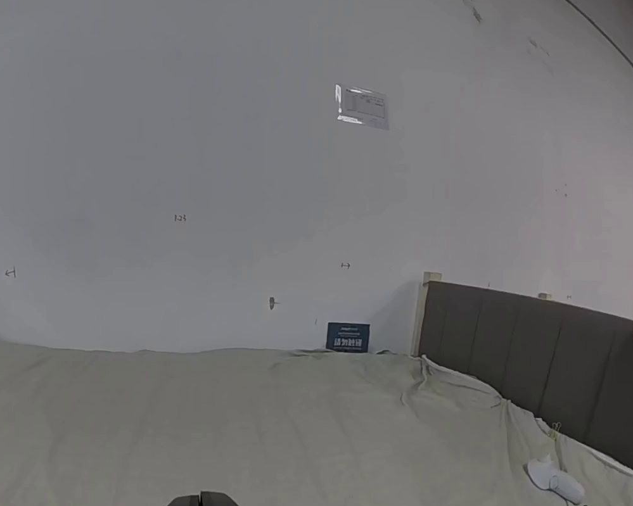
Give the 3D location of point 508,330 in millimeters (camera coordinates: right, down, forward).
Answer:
(542, 175, 921)

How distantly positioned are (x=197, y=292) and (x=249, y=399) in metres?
0.554

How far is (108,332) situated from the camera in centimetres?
108.5

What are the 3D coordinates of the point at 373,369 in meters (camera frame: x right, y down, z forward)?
(0.188, 0.348, 1.085)

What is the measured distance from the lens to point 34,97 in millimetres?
1017

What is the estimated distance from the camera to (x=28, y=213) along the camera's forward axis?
39.59 inches

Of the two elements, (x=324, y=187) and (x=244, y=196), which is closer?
(x=244, y=196)

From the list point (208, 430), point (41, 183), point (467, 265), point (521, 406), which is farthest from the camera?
point (467, 265)

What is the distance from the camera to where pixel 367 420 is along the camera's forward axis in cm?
71.0

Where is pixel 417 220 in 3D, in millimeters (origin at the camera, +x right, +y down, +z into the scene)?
(412, -143, 1471)

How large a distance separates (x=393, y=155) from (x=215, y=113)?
0.691 meters

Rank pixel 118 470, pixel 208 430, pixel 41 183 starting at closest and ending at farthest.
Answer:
pixel 118 470
pixel 208 430
pixel 41 183

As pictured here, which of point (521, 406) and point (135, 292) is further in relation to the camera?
point (135, 292)

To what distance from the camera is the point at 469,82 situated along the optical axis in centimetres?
159.9

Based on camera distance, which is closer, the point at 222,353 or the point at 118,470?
the point at 118,470

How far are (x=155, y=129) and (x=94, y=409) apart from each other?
3.202 feet

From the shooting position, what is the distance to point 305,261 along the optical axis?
4.327 feet

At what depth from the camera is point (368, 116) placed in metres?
1.417

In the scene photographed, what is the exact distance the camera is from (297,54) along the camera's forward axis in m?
1.334

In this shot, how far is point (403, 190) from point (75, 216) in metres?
1.235

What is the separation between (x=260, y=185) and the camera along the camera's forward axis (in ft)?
4.179

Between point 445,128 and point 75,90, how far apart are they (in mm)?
1479

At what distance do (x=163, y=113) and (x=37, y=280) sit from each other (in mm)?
759
